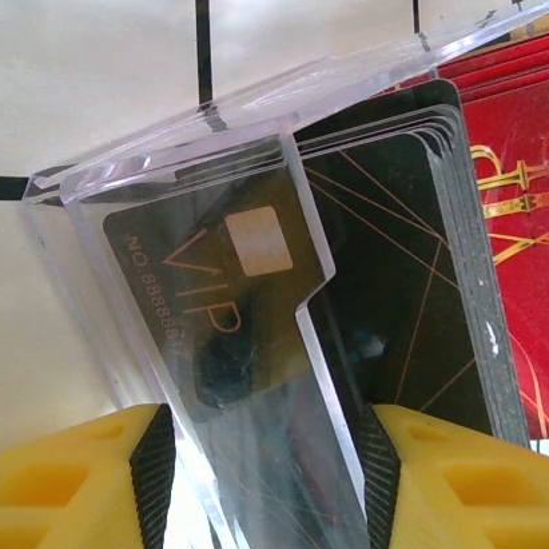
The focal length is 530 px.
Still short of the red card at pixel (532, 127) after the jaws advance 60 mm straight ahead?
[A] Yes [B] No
[B] No
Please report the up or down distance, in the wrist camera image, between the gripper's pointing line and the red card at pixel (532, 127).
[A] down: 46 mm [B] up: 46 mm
[B] up: 46 mm
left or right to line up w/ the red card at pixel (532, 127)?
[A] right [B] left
[A] right
